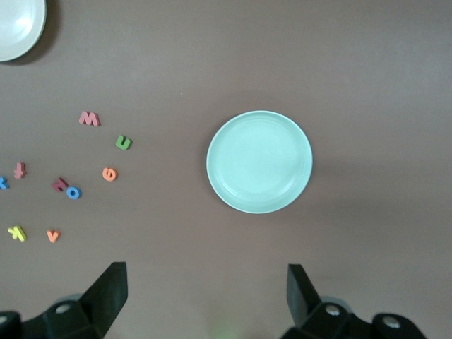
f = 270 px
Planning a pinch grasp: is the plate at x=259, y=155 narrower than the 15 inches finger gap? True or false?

true

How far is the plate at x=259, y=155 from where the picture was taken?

approx. 20.9 inches

